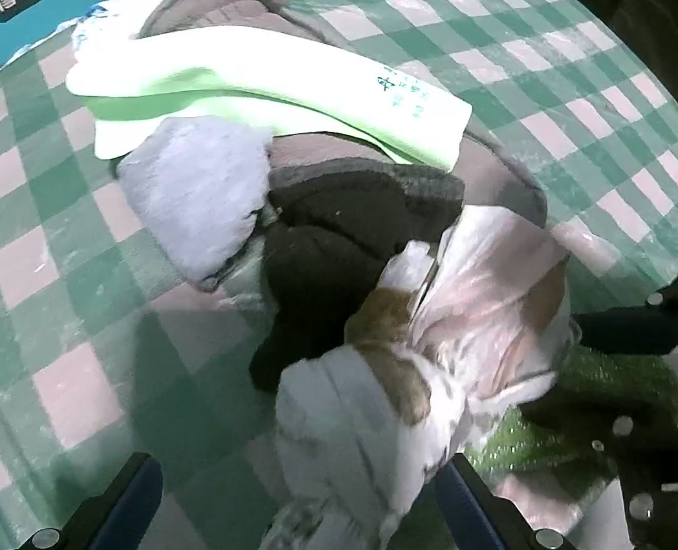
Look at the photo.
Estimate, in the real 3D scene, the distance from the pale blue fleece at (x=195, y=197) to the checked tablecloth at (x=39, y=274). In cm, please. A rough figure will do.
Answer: ~9 cm
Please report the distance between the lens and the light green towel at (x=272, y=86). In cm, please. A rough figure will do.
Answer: ~14 cm
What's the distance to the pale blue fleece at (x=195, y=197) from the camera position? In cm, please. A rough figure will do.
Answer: ~12 cm
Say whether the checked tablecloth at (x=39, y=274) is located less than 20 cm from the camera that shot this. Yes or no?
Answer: Yes
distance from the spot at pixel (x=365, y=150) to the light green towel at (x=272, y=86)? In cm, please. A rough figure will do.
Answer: ~4 cm
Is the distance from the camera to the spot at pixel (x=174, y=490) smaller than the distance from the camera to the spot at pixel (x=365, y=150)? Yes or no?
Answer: Yes
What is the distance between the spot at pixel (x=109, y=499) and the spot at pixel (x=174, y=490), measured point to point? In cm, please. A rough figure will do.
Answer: ~6 cm
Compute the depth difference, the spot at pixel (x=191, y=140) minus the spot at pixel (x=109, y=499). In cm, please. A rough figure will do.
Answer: ~5 cm
